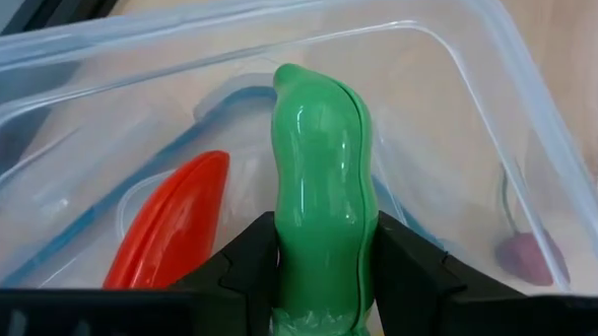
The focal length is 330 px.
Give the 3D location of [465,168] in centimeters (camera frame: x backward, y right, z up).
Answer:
(-17.9, 9.0, 0.0)

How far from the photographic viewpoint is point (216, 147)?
0.488 ft

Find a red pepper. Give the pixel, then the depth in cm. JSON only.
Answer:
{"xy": [168, 231], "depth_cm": 10.4}

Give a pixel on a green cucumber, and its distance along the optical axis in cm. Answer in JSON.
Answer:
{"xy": [322, 176], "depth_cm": 8.1}

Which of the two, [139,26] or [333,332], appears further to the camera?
[139,26]

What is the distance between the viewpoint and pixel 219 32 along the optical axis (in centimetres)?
16.4

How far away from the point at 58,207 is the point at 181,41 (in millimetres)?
92

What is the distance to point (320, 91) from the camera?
0.276 feet

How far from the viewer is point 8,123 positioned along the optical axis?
13.6 centimetres

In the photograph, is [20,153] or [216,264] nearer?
[216,264]

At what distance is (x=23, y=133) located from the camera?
0.445 ft

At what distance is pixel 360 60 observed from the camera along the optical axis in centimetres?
18.0

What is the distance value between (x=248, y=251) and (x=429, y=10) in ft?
0.621

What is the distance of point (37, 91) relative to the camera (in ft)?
0.462

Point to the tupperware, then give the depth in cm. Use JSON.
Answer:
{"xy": [533, 135], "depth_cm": 19.3}

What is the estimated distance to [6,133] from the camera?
0.135 m

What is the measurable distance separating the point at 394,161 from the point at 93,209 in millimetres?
139

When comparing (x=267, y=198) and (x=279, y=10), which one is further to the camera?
(x=279, y=10)

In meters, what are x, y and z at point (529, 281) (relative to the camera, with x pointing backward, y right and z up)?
(-0.172, 0.120, -0.059)

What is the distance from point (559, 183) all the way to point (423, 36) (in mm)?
115
